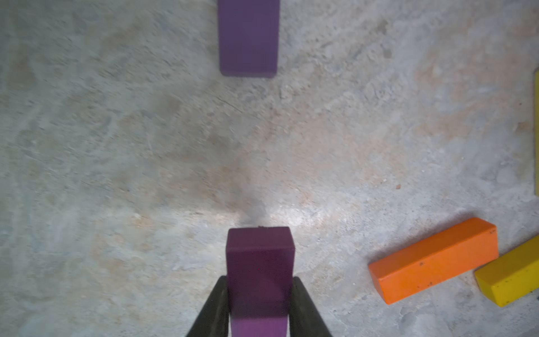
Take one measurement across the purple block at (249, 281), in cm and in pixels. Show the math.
Real size ~ 2.7 cm
Edges: (227, 281), (291, 281)
Apparent size = 291 - 227 = 64 px
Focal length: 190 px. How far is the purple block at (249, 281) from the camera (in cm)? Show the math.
Depth = focal length * real size / apparent size = 190 * 2.7 / 64 = 8.0 cm
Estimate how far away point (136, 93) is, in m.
0.105
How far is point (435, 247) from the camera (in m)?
0.134
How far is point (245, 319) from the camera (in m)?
0.083
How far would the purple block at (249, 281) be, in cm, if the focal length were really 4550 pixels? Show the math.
Depth = focal length * real size / apparent size = 4550 * 2.7 / 64 = 192.0 cm
